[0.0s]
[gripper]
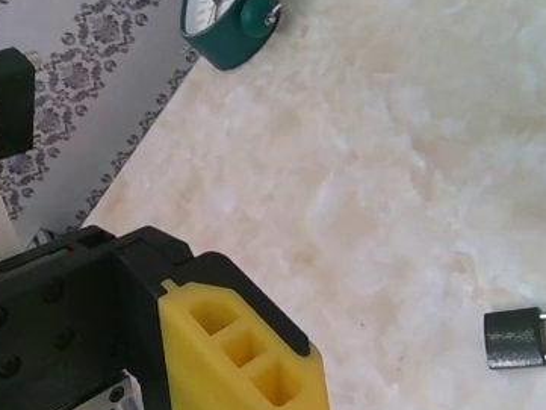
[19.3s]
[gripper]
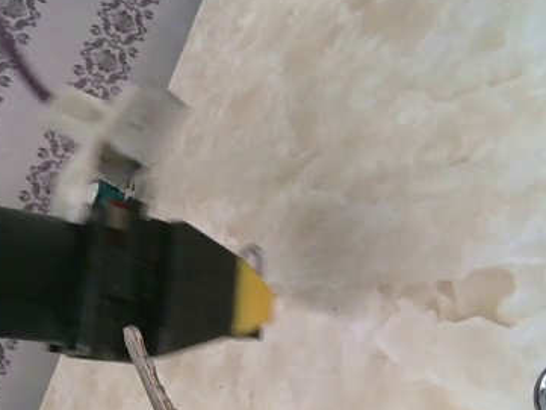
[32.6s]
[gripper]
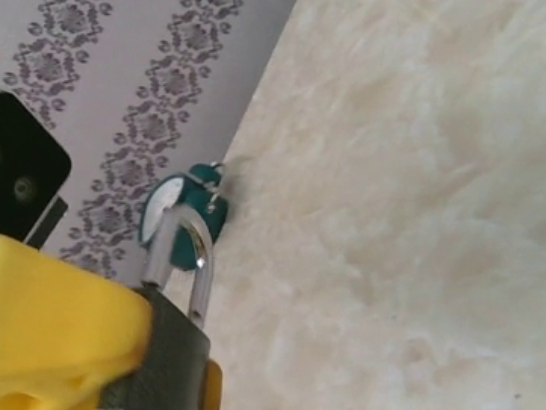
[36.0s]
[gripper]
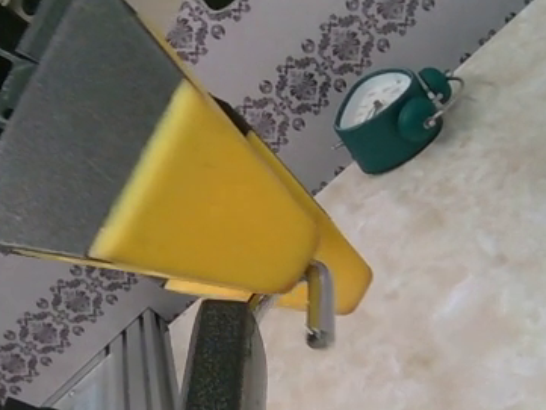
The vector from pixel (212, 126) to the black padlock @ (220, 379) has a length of 1.7 inches.
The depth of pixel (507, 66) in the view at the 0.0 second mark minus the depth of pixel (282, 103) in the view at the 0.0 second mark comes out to -4.6 inches.
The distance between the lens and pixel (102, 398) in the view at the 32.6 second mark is 4.5 inches.
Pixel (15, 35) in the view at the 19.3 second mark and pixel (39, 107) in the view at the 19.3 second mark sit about 3.6 inches from each other.
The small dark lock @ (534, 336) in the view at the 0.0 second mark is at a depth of 12.9 inches.
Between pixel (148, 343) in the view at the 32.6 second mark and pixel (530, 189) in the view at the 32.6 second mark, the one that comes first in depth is pixel (148, 343) in the view at the 32.6 second mark.
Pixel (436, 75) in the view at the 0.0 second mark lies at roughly 17.5 inches from the camera.
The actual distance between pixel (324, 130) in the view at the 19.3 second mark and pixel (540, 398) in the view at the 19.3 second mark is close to 9.8 inches.
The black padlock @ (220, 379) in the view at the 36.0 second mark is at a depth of 3.2 inches.
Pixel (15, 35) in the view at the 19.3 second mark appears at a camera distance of 28.6 inches.
